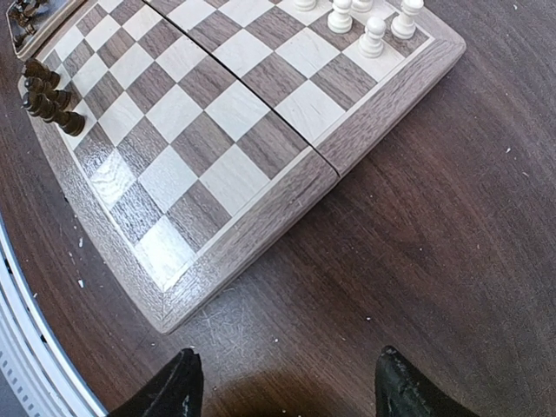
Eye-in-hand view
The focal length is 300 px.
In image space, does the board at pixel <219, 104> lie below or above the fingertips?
The board at pixel <219, 104> appears above the fingertips in the picture.
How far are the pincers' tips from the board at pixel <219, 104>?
I estimate 14.4cm.
